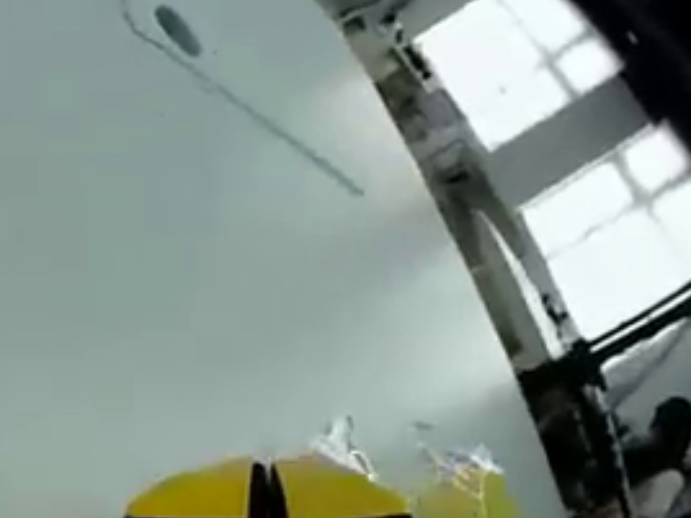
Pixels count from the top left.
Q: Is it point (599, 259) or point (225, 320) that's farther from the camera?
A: point (599, 259)
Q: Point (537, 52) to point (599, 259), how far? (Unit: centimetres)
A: 219.3
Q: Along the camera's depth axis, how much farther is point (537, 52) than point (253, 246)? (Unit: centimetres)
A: 487.6
